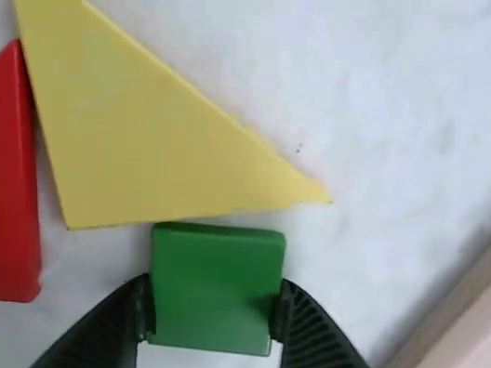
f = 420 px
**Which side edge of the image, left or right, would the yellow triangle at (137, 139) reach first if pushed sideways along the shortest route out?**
Left

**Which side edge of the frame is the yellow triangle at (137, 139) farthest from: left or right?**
Right

